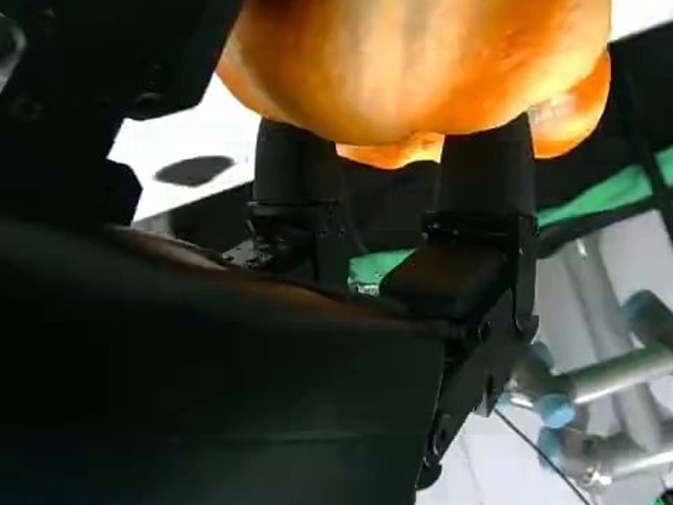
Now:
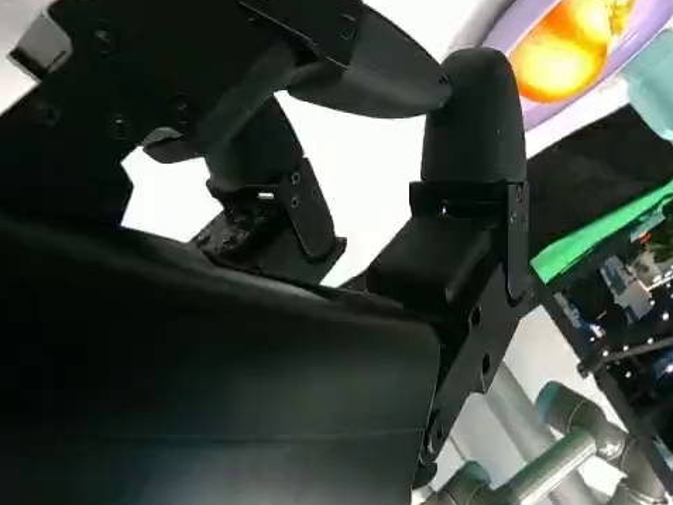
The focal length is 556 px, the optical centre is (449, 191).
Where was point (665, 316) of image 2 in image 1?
out of view
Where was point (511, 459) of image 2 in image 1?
[583, 350]
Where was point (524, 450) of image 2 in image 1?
[598, 347]
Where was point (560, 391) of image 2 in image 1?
[653, 302]
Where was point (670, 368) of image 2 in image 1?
out of view
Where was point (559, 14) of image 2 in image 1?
out of view
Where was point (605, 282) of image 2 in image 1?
out of view
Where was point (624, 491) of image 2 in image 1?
out of view
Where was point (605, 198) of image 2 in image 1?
out of view
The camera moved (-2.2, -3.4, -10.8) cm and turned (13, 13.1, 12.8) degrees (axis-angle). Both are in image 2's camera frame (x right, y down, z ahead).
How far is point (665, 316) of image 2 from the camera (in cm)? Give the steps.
Same point in image 1: out of view, so can't triangulate
Depth ~ 473.8 cm
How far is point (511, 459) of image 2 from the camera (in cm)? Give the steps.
Same point in image 1: (583, 350)
Lens distortion: small
Corrected for the turn = (583, 350) rotated by (-13, -13.1, -12.8) degrees = (508, 466)
Shift in y = 466 - 459 = 7 px, too small to triangulate
Depth ~ 183.4 cm
